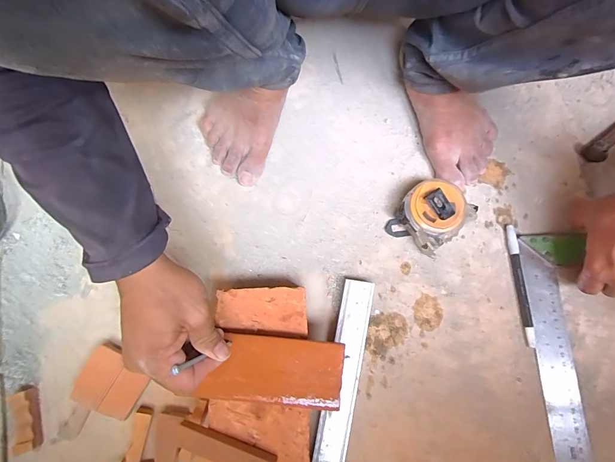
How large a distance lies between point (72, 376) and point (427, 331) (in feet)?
1.352

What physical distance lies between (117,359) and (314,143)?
347mm

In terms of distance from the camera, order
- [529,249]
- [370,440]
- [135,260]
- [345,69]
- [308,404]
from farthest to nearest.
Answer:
[345,69], [529,249], [370,440], [308,404], [135,260]

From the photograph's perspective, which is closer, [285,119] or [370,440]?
[370,440]

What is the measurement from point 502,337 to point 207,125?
1.444 feet

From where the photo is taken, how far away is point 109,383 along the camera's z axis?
358mm

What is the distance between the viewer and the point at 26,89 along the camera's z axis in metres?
0.217

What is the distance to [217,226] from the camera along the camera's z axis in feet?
1.374

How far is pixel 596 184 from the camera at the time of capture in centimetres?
44.2

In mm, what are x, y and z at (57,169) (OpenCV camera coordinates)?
(-177, -44, 236)

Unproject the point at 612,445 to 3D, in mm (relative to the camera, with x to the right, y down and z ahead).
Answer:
(333, 234, 366)

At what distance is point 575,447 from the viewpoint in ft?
1.197

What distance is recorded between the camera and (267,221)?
42.3 cm

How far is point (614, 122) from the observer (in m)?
0.451

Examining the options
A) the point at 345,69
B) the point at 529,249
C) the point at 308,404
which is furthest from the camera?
the point at 345,69

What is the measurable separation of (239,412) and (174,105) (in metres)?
0.382

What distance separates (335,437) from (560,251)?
34.3cm

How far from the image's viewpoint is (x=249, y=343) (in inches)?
12.97

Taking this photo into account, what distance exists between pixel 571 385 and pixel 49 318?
1.981ft

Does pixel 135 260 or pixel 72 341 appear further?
pixel 72 341

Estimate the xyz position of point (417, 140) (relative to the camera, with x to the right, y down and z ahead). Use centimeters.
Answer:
(14.7, -12.0, 44.7)

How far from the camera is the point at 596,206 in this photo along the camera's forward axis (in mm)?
349

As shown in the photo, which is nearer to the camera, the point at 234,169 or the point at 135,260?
the point at 135,260
